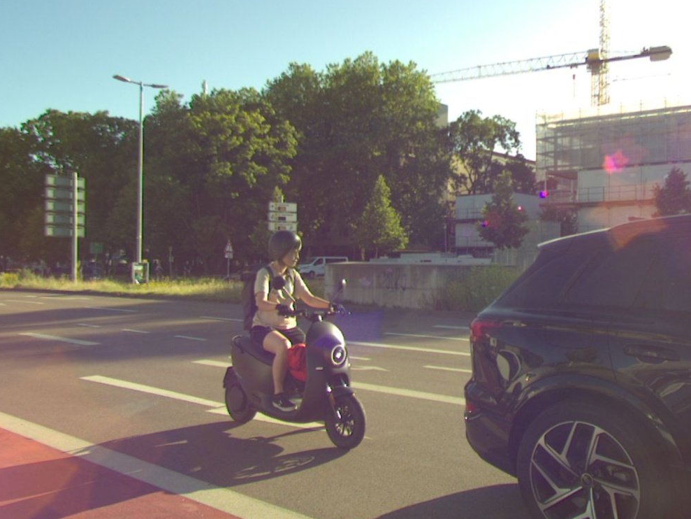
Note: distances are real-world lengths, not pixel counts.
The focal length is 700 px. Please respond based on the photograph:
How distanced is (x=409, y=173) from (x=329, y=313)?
7385 centimetres

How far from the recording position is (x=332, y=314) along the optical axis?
564 cm

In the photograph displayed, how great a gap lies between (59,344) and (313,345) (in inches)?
331

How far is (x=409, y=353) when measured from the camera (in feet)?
34.3

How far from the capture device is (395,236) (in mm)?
40719

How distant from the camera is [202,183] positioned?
69.9m

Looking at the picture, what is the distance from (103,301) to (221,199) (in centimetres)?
3695

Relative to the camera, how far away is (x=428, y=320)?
50.8ft

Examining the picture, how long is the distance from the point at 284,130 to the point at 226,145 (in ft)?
23.5

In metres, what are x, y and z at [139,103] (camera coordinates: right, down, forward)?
(-8.48, -6.32, 29.77)

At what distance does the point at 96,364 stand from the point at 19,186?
80176 mm

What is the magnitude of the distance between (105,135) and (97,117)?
277 centimetres

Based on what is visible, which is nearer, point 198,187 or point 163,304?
point 163,304

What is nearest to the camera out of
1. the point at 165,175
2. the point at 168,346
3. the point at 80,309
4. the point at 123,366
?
the point at 123,366

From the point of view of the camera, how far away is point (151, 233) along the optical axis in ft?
201

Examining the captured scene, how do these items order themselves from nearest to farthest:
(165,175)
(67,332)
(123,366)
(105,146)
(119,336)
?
1. (123,366)
2. (119,336)
3. (67,332)
4. (165,175)
5. (105,146)

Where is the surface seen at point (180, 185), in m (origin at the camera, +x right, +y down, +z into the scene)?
(-15.87, -7.02, 69.49)

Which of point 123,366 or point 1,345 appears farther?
point 1,345

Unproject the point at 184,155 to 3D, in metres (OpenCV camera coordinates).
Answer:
(-13.92, -8.81, 62.18)

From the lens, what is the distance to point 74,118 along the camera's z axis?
77.8 m

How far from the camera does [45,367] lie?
33.2ft

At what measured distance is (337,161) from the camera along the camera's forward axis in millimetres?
75140

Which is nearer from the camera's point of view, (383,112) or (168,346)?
(168,346)
